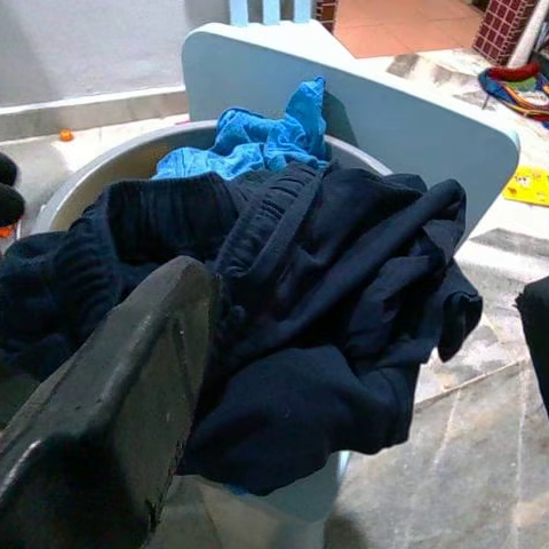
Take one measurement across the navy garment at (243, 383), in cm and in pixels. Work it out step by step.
True size ≈ 17.7 cm
Endpoints: (224, 184), (254, 491)
Size in pixels = sqrt((254 - 224)^2 + (491 - 184)^2) = 308 px
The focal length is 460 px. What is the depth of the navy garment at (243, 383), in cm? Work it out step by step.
Depth = focal length * true size / size in pixels = 460 * 17.7 / 308 = 26.4 cm
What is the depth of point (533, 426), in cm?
90.1
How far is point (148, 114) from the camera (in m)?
1.31
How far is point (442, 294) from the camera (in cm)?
30.7
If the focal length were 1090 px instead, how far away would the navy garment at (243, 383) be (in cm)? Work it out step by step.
Depth = focal length * true size / size in pixels = 1090 * 17.7 / 308 = 62.6 cm
